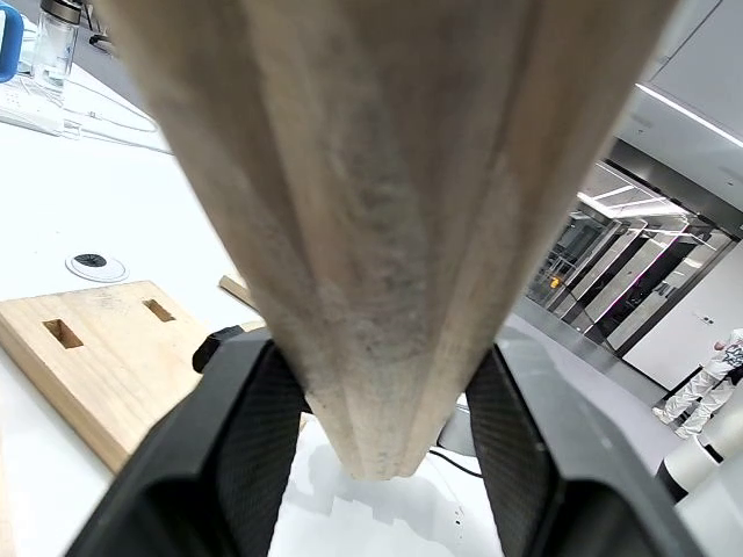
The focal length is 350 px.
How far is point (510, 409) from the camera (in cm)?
6.2
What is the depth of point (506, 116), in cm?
3.9
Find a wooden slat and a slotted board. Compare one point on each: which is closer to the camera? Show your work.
Wooden slat: at (386, 156), depth: about 4.1 cm
Slotted board: at (107, 351), depth: about 28.9 cm
Comparison: 4.1 < 28.9
Closer to the camera: wooden slat
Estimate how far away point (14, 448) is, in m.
0.218
